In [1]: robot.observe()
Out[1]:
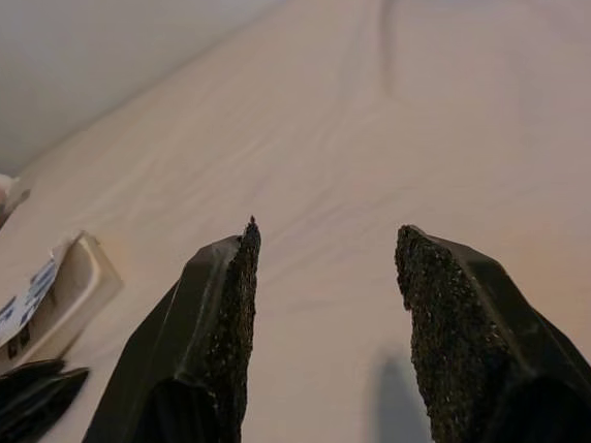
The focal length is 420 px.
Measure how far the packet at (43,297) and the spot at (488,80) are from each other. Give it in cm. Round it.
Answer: 38
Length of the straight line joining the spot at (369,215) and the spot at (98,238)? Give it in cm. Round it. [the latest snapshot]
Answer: 31
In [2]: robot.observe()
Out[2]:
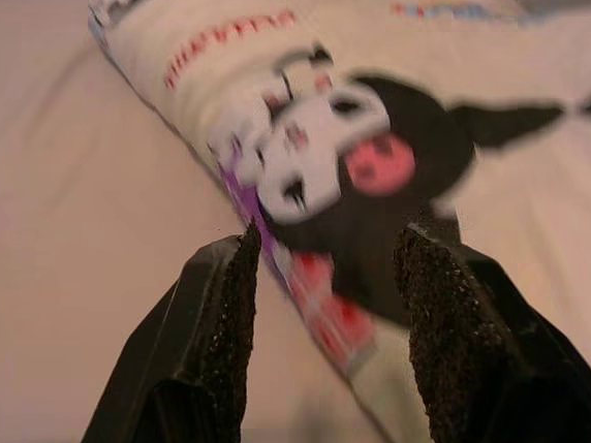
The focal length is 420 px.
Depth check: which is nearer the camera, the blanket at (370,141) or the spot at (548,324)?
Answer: spot at (548,324)
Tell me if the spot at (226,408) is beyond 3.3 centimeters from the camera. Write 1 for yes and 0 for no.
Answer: 1
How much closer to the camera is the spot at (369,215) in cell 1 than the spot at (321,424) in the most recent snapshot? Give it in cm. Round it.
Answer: 6
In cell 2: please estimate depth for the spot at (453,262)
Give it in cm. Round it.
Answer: 8
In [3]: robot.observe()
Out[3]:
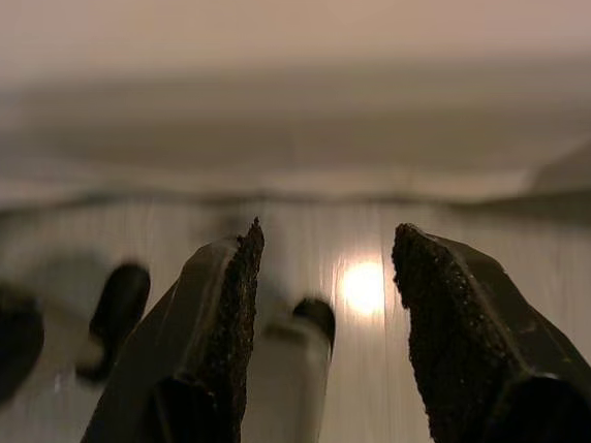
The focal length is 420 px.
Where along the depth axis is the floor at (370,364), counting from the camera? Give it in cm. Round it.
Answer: 60
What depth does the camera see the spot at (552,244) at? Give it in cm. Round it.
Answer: 62
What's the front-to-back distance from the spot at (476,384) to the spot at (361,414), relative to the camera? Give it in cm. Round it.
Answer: 52
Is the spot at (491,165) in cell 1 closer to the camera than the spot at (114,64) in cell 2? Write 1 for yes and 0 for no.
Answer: 1
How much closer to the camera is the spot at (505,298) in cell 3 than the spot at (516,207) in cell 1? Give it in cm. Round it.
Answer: 11
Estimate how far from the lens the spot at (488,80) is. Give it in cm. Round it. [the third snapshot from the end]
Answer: 25
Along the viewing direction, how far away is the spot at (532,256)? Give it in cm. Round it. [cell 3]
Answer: 61
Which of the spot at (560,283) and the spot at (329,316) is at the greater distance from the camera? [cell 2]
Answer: spot at (329,316)
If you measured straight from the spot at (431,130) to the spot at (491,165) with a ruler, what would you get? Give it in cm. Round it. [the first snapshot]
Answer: 5
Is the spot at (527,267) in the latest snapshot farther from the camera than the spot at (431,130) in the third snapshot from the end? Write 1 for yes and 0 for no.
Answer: 1
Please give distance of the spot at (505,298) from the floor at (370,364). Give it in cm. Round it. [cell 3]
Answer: 56
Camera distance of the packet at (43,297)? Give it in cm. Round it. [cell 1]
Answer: 36
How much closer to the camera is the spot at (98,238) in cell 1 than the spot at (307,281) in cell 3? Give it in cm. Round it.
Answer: 20
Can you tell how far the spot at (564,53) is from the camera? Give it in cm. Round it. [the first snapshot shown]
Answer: 23
